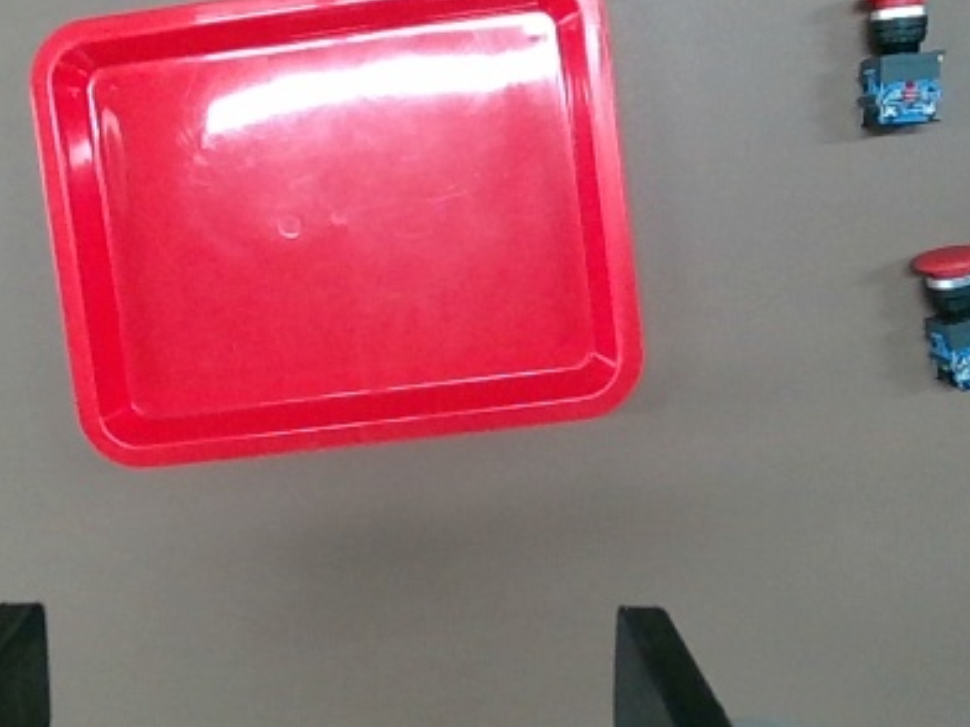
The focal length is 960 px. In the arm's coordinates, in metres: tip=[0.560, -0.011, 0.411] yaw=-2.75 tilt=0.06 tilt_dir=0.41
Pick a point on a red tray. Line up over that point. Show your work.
Red tray: pixel (341, 227)
Going straight down, the gripper lands at: (420, 305)
Gap right in the picture ≈ -0.047 m
Gap up in the picture ≈ 0.048 m
Picture right, in the arm's axes = (cos(yaw), sin(yaw)) = (cos(-2.75), sin(-2.75)) = (-0.924, -0.382)
Picture up, in the arm's axes = (-sin(yaw), cos(yaw)) = (0.382, -0.924)
Move = gap right × picture right + gap up × picture up = -0.047 × (-0.924, -0.382) + 0.048 × (0.382, -0.924) = (0.062, -0.026) m
Goal = tip + move = (0.560, -0.011) + (0.062, -0.026) = (0.622, -0.037) m
Length of the move = √(0.062² + (-0.026)²) = 0.067 m
Lined up already (within 0.02 m)? 0.067 ≥ 0.02, so no
